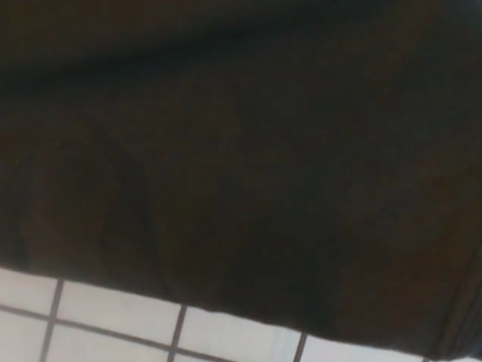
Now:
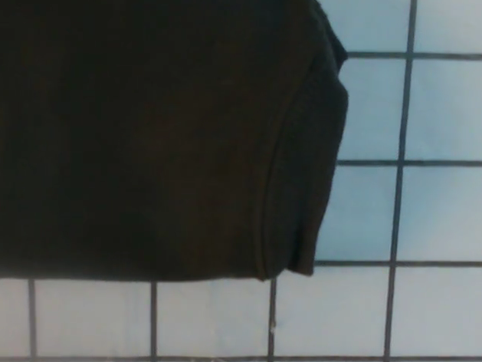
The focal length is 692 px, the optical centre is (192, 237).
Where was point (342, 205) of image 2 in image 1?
out of view
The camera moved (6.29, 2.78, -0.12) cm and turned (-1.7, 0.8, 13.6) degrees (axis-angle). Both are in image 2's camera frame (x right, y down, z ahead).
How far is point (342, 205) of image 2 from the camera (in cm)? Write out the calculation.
Match in image 1: out of view, so can't triangulate
Estimated depth ≈ 28.0 cm
